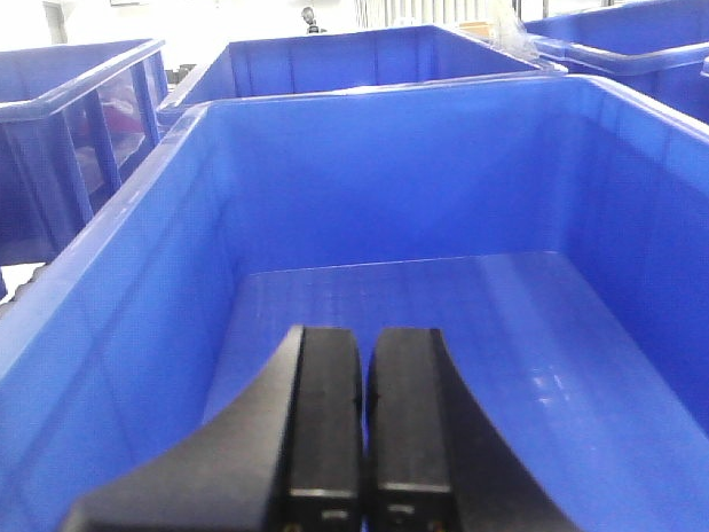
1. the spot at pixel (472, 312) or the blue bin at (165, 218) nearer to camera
The blue bin at (165, 218).
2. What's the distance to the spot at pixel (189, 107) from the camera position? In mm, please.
474mm.
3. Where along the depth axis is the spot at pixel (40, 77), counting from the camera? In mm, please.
845mm.
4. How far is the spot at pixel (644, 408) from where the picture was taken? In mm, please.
356mm.
